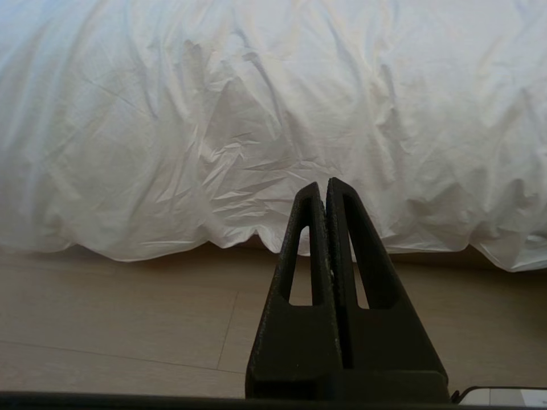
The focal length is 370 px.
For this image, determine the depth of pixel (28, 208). 767 mm
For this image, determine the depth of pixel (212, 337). 850 mm
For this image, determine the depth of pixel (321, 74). 557 mm
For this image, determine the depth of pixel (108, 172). 686 mm
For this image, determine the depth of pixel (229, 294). 923 mm
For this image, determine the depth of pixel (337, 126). 556 mm
